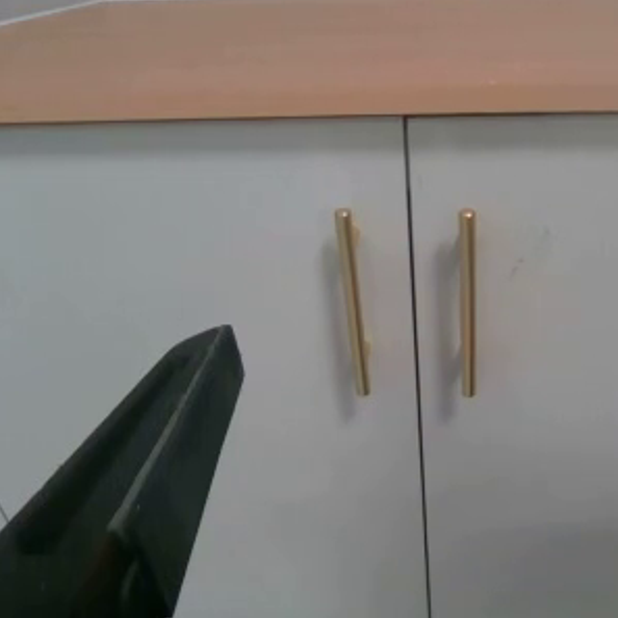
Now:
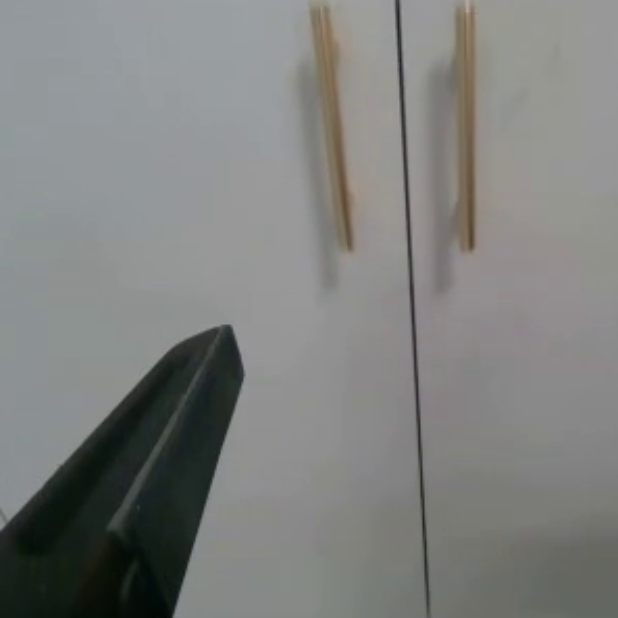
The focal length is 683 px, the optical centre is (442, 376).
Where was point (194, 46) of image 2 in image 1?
[233, 236]
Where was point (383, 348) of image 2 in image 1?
[394, 465]
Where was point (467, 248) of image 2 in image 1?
[468, 394]
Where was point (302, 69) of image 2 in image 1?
[326, 253]
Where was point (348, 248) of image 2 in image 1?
[364, 392]
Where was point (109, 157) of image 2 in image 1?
[156, 318]
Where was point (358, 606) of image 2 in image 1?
out of view
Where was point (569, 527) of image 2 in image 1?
[560, 607]
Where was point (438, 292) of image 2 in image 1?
[442, 421]
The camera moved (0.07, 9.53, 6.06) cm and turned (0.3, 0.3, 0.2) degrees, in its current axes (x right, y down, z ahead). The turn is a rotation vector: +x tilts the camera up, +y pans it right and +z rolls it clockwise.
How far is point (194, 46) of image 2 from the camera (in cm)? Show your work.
Match in image 1: (233, 236)
Lens distortion: small
Without the rotation = (233, 236) rotated by (-0.3, -0.3, -0.2) degrees = (229, 240)
Disparity in y = 240 - 46 = 194 px
Pixels from centre = 240 - 376 = -136 px
Depth = (focal length × move down - pixels from centre × move ahead) / disparity = (683 × 9.53 - (-136) × 6.06) / 194 = (6508.99 - (-824.16)) / 194 = 7333.15 / 194 = 37.8 cm
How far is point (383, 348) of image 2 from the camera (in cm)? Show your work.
Match in image 1: (394, 465)
Lens distortion: small
Without the rotation = (394, 465) rotated by (-0.3, -0.3, -0.2) degrees = (391, 469)
Disparity in y = 469 - 348 = 121 px
Pixels from centre = 469 - 376 = 93 px
Depth = (focal length × move down - pixels from centre × move ahead) / disparity = (683 × 9.53 - 93 × 6.06) / 121 = (6508.99 - 563.58) / 121 = 5945.41 / 121 = 49.1 cm
